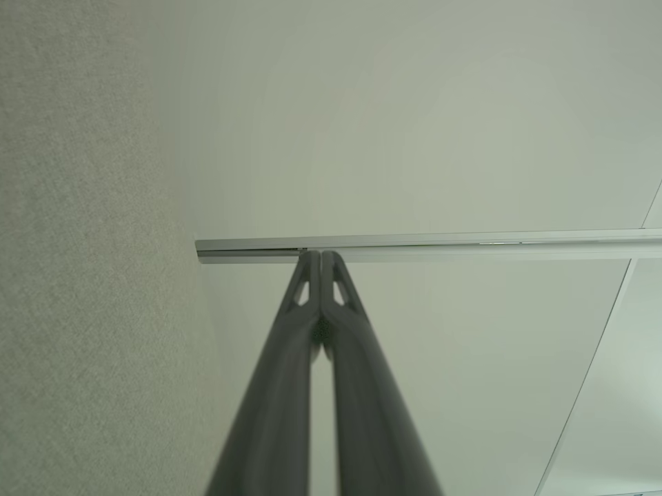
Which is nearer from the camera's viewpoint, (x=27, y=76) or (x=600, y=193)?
(x=27, y=76)

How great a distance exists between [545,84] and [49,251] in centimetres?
74.9

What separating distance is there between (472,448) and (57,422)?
1.10 meters

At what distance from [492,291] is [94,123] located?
2.546 feet

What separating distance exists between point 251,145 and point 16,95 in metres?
0.50

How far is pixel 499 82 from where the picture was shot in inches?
23.57

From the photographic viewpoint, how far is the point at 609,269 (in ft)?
2.40

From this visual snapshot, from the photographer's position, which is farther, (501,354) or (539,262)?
(501,354)

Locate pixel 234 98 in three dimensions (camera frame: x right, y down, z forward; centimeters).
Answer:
(-17.8, -27.6, 61.4)

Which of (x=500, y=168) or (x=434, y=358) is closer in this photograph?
(x=500, y=168)

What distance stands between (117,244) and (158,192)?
88 millimetres

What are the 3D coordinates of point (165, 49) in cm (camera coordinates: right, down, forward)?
(-29.1, -35.0, 57.7)

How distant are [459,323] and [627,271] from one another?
1.220ft

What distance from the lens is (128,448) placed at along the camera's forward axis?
0.26 metres

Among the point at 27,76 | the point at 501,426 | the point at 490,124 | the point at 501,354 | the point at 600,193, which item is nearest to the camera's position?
the point at 27,76

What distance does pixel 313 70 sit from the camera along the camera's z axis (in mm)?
594

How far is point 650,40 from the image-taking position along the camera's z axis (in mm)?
560

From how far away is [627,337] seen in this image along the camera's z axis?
2.569 ft

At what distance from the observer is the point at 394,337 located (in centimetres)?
83.2

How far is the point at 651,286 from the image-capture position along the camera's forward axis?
725mm

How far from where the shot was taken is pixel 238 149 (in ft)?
2.15

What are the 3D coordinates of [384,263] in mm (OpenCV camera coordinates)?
(117, 34, 748)

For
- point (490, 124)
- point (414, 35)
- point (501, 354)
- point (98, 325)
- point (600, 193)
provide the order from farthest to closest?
point (501, 354)
point (600, 193)
point (490, 124)
point (414, 35)
point (98, 325)
